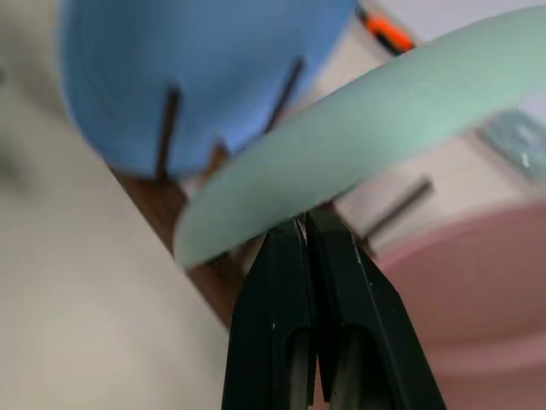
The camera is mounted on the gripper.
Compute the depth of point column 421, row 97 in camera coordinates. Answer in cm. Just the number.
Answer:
7.1
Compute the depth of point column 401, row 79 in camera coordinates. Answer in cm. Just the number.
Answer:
7.3
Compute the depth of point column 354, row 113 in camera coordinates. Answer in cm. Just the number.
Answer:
7.4
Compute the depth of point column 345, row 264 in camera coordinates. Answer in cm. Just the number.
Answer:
6.6
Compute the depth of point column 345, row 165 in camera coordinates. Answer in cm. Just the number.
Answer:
7.4
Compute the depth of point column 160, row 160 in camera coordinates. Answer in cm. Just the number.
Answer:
19.6
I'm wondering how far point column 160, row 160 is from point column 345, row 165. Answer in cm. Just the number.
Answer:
14.7
